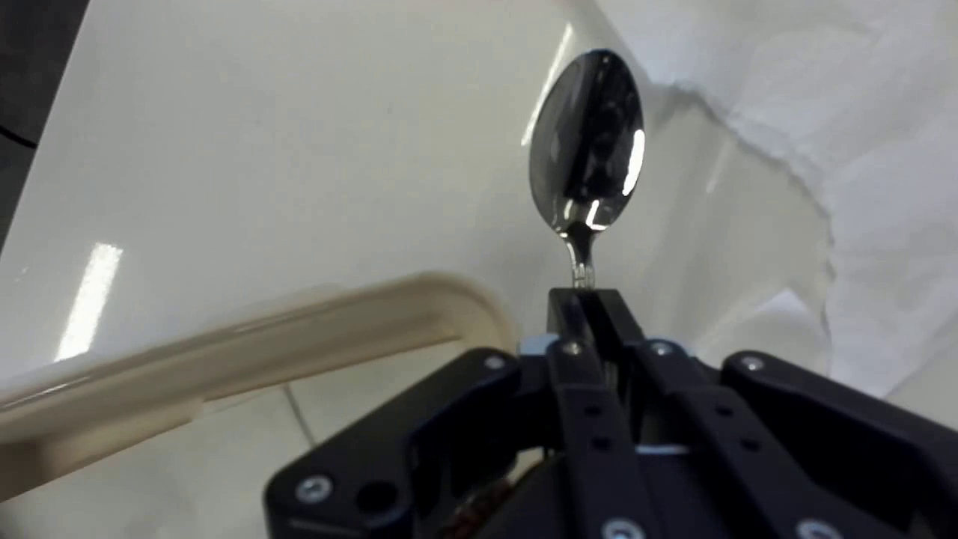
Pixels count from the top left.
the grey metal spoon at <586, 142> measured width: 3.4 cm
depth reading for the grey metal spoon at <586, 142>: 16.0 cm
